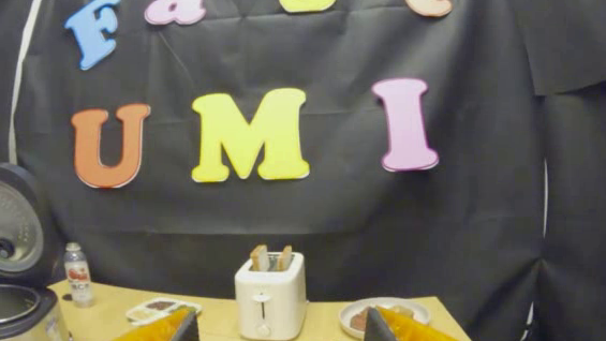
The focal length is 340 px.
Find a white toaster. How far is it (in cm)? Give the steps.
Pixel: (271, 290)
Opposite edges: (236, 301), (306, 295)
Size in pixels = sqrt((306 - 236)**2 + (301 - 295)**2) = 70 px
Physical size ~ 14.4 cm
Distance from the camera = focal length * physical size / size in pixels = 340 * 14.4 / 70 = 69.9 cm
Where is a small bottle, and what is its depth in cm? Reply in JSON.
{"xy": [76, 263], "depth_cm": 77.9}
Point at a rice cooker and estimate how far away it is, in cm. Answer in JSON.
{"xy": [4, 220], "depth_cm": 48.8}
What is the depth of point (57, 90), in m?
1.11
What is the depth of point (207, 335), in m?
0.69
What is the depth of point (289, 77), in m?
1.05
